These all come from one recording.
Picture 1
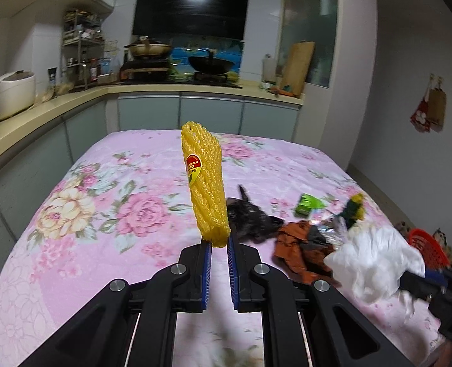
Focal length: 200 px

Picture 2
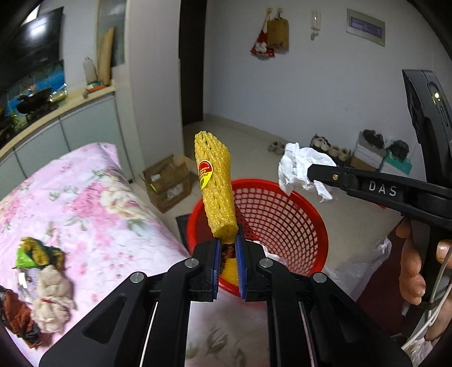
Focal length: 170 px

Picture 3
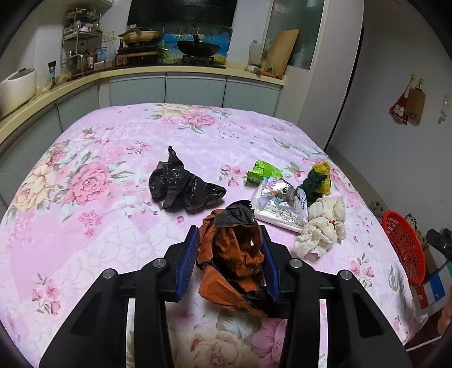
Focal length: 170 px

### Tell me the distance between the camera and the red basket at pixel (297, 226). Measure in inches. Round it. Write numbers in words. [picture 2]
twelve inches

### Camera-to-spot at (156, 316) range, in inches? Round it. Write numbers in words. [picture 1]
two inches

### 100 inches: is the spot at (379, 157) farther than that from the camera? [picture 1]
no

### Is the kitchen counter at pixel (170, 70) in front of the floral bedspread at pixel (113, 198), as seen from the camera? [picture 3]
no

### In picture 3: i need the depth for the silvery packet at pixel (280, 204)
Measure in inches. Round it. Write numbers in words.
seven inches

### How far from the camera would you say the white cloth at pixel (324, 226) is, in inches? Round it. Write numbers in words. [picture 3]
six inches

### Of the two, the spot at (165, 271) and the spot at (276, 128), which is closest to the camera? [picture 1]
the spot at (165, 271)

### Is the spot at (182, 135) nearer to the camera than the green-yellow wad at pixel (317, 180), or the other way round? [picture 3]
the green-yellow wad at pixel (317, 180)

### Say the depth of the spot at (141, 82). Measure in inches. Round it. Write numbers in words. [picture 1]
thirty-nine inches

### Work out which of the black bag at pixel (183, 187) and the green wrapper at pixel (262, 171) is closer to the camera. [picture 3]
the black bag

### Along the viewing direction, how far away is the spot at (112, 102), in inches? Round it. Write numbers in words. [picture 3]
thirty-two inches

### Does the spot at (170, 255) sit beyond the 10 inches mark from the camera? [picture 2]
no

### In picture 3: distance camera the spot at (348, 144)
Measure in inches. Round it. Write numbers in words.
seventy-three inches

